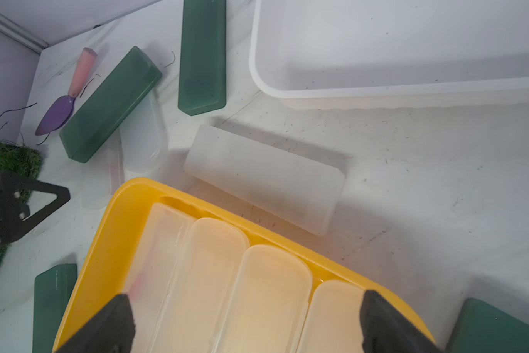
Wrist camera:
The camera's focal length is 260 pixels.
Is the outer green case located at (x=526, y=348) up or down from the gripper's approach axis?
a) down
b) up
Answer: a) down
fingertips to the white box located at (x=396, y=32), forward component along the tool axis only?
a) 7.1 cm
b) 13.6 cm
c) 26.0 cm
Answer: c) 26.0 cm
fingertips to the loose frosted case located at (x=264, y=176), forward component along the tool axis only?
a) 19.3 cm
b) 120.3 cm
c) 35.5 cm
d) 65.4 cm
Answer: a) 19.3 cm
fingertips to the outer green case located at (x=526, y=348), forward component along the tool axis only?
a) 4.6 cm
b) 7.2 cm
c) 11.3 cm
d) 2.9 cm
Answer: a) 4.6 cm
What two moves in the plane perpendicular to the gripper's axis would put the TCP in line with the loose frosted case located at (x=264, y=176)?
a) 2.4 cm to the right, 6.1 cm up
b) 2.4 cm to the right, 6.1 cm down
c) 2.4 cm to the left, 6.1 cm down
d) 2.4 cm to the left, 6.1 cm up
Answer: b) 2.4 cm to the right, 6.1 cm down
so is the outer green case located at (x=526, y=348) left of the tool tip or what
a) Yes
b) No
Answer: b) No
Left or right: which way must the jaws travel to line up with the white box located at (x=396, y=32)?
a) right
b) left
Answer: a) right
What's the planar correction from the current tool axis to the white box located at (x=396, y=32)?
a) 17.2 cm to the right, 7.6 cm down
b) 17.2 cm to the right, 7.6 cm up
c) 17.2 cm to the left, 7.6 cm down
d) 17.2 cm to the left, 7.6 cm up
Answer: b) 17.2 cm to the right, 7.6 cm up
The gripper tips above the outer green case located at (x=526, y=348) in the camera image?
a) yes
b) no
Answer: a) yes
